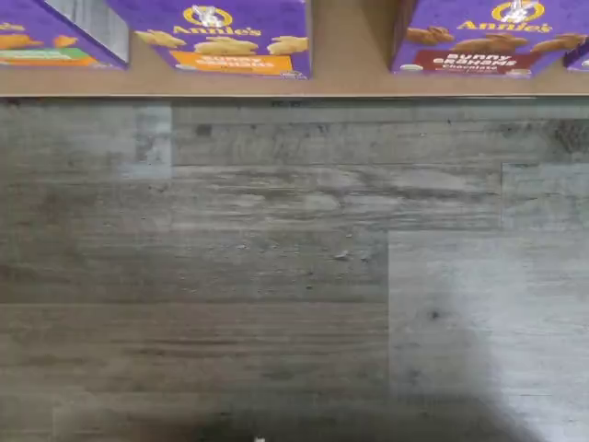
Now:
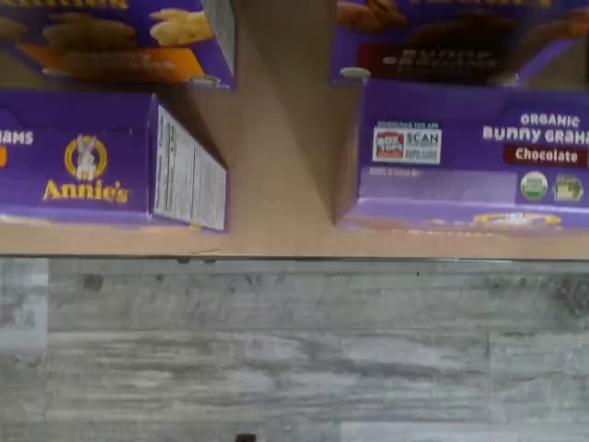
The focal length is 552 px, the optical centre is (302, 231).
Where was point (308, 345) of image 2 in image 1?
[365, 176]
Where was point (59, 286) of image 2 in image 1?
[179, 133]
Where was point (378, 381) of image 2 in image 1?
[417, 202]
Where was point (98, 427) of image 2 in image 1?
[211, 235]
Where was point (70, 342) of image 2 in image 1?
[188, 173]
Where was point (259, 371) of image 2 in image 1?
[328, 195]
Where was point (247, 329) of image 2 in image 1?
[318, 164]
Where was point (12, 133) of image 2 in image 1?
out of view
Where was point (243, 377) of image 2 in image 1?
[316, 199]
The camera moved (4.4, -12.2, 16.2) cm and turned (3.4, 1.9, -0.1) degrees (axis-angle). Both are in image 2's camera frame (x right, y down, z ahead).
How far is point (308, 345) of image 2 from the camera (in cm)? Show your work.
Same point in image 1: (365, 176)
Lens distortion: small
With the camera's turn undone = (365, 176) rotated by (-3.4, -1.9, 0.1) degrees = (346, 209)
Disparity in y = 209 - 345 = -136 px
Pixels from centre = 209 - 231 = -22 px
Depth = (focal length * move down - pixels from centre * move ahead) / disparity = (552 * (-12.2) - (-22) * 16.2) / (-136) = (-6734.4 - (-356.4)) / (-136) = -6378 / (-136) = 46.9 cm
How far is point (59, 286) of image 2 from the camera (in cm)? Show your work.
Same point in image 1: (179, 133)
Lens distortion: small
With the camera's turn undone = (179, 133) rotated by (-3.4, -1.9, 0.1) degrees = (161, 166)
Disparity in y = 166 - 286 = -120 px
Pixels from centre = 166 - 231 = -65 px
Depth = (focal length * move down - pixels from centre * move ahead) / disparity = (552 * (-12.2) - (-65) * 16.2) / (-120) = (-6734.4 - (-1053)) / (-120) = -5681.4 / (-120) = 47.3 cm
